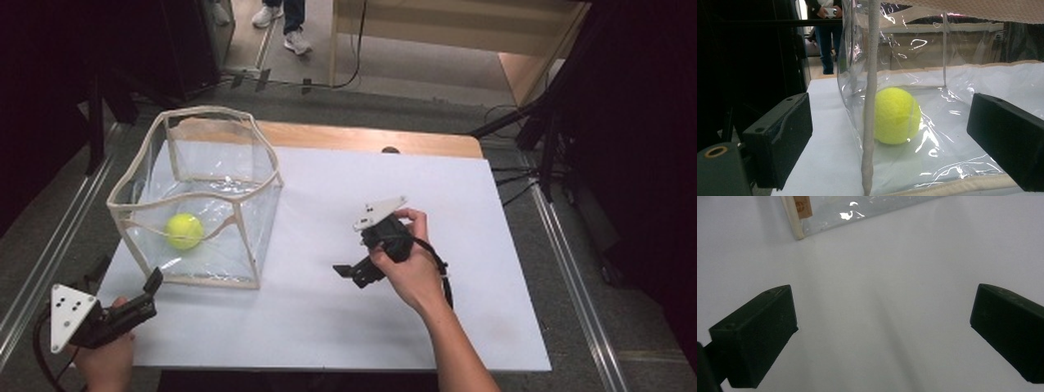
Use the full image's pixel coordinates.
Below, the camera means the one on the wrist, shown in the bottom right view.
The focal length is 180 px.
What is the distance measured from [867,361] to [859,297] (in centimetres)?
6.8

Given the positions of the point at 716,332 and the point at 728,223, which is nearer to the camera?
the point at 716,332

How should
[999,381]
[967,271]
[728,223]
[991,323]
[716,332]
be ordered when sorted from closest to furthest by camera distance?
[716,332]
[991,323]
[999,381]
[967,271]
[728,223]

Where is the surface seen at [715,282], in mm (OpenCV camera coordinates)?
(-184, -13, 210)

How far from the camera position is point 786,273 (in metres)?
0.21

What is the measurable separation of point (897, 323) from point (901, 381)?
57mm

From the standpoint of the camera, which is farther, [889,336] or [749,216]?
[749,216]

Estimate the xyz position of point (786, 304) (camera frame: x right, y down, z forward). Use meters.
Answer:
(-0.037, 0.005, 0.079)

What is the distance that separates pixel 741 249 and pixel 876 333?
204 mm

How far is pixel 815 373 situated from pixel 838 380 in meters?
0.02

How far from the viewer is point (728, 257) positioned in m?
0.22

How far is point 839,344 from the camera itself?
18.2cm

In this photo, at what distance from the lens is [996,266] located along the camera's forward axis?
0.22m

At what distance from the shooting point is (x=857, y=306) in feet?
0.65

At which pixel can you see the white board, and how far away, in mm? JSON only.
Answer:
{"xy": [881, 277], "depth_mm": 211}

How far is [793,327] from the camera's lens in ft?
0.28

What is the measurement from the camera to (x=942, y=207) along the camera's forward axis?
0.25 metres

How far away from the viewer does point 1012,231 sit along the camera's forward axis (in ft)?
0.78
